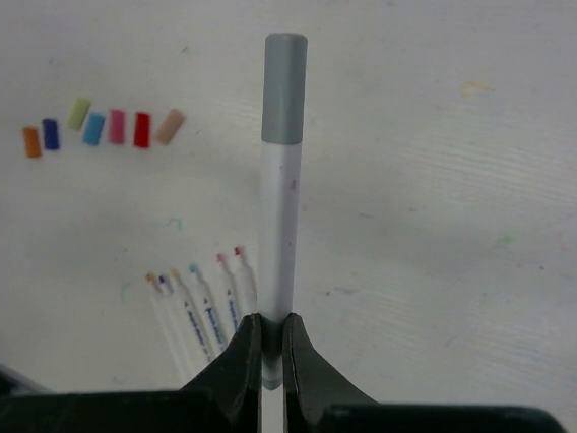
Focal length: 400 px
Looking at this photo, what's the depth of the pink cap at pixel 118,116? 36.7 cm
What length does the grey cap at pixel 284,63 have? 3.0 cm
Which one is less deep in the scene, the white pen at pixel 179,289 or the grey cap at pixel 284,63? the grey cap
